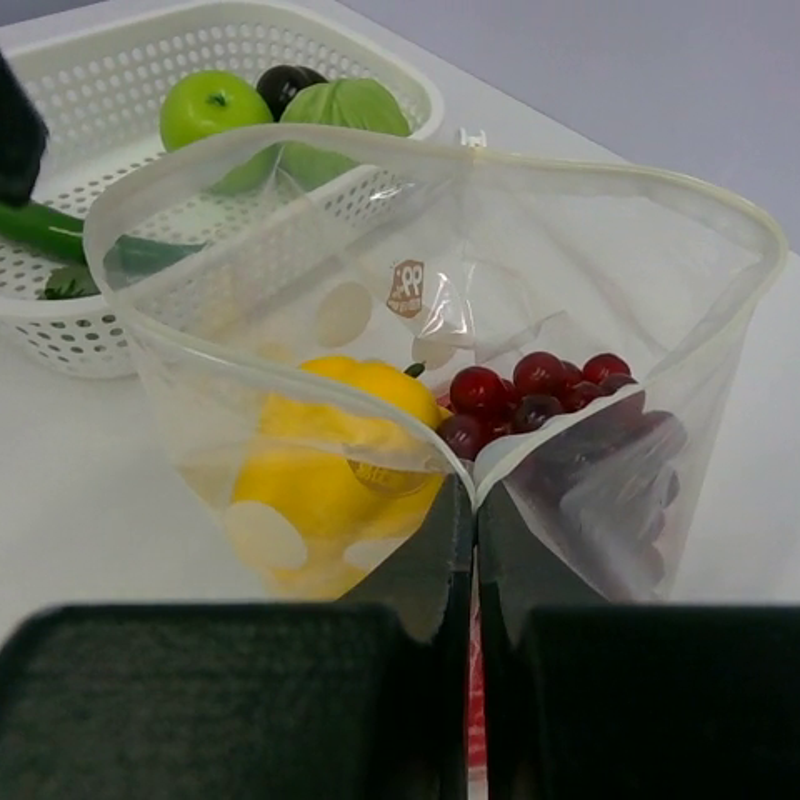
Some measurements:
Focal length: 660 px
To tap the green food @ column 210, row 112 on the edge nearest to the gripper, which edge should the gripper aim for, right or left as seen by the camera? -> right
Is a rightward sweep from the image centre the one that risks meeting the basket @ column 42, row 319? -> no
